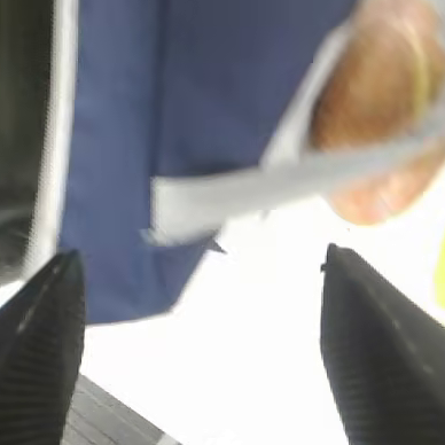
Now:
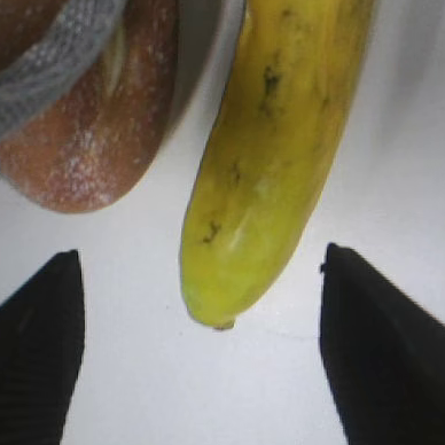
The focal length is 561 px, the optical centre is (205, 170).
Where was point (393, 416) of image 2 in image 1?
on the gripper
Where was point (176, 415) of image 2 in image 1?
out of view
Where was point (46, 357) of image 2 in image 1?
on the gripper
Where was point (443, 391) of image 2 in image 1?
on the gripper
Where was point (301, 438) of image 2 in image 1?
out of view
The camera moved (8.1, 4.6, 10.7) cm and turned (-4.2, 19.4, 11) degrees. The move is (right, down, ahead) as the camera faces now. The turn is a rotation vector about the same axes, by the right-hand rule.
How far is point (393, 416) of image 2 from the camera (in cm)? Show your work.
In image 1: it moves with the camera, so can't triangulate
Estimated depth: about 8.1 cm
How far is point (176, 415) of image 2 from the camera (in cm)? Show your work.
In image 1: out of view, so can't triangulate
Estimated depth: about 23.3 cm
